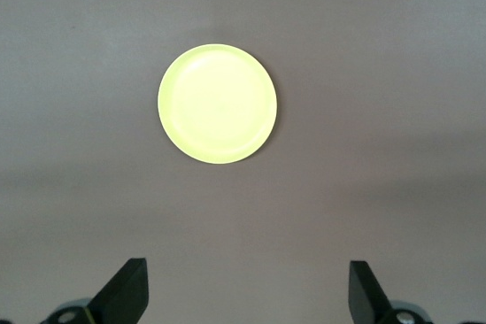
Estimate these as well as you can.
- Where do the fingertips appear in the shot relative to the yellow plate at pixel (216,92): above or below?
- below
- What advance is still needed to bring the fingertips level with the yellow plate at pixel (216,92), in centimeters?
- 39.3 cm
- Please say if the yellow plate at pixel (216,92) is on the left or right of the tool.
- left
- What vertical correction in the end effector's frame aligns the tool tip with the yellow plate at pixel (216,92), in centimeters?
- 9.8 cm up
